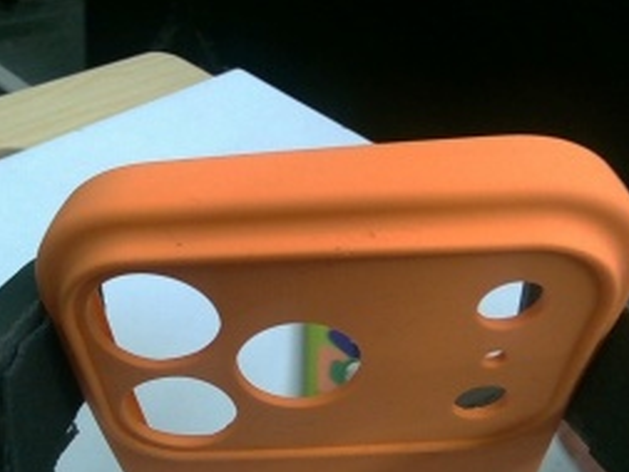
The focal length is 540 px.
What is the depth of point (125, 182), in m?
0.067
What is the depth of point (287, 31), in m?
1.275
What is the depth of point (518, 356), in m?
0.074
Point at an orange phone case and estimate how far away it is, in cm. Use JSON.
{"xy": [364, 237], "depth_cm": 6.1}
